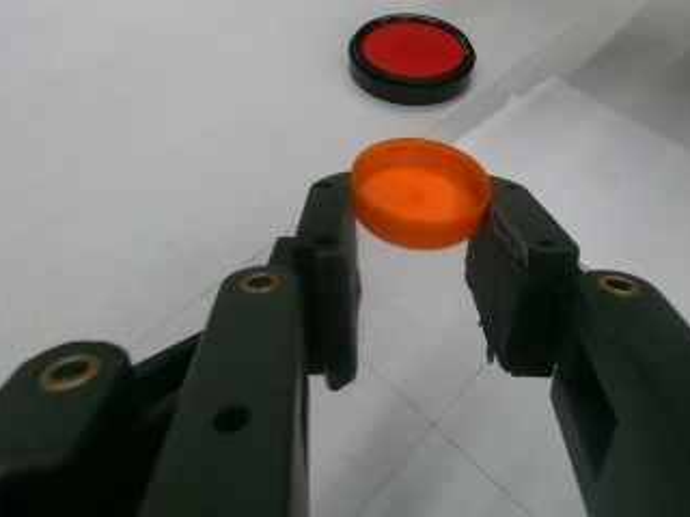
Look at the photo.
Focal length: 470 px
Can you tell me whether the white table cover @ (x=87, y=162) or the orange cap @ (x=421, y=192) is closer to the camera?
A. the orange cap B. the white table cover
A
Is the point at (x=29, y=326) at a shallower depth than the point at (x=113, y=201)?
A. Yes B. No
A
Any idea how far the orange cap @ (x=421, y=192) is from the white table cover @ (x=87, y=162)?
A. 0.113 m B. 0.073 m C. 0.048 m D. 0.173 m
D
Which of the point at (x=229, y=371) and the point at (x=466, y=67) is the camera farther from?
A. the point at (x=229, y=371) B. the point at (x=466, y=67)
B
